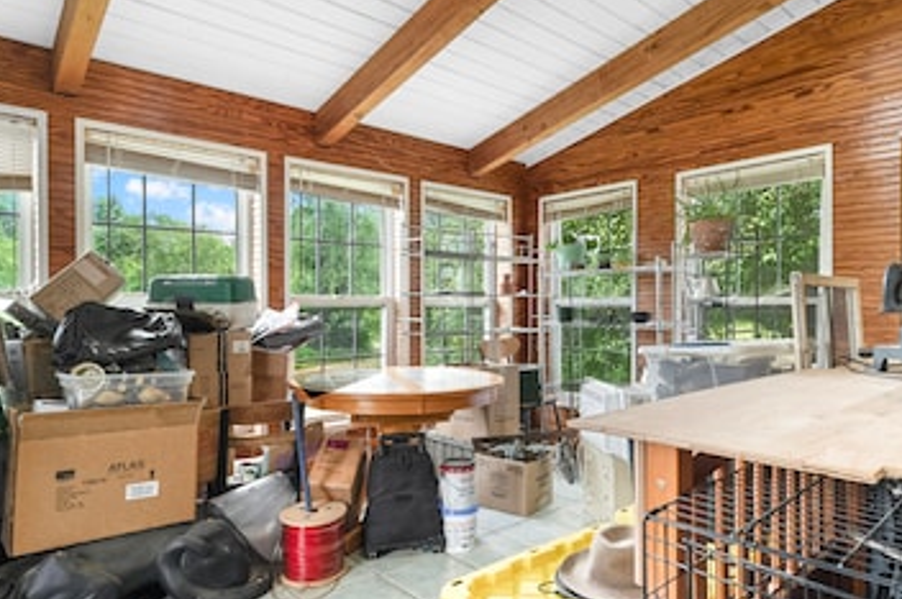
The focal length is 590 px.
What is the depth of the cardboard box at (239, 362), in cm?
272.5
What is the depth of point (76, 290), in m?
2.379
